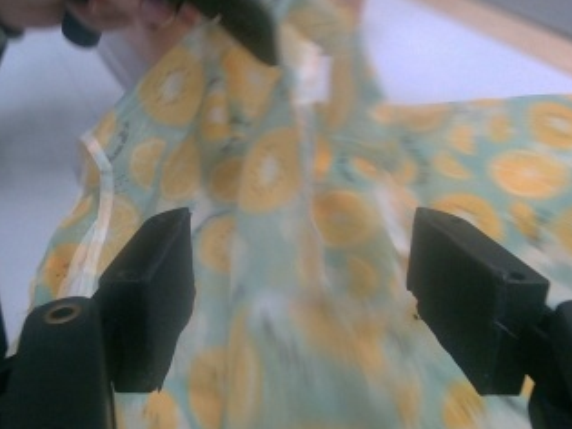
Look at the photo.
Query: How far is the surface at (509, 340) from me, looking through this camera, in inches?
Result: 3in
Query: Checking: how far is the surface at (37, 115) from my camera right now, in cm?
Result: 35cm
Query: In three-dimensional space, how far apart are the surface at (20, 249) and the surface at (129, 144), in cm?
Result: 11cm
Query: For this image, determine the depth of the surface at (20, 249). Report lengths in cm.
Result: 27cm
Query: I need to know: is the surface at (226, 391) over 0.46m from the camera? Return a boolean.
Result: false
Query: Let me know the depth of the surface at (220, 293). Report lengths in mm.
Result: 239mm
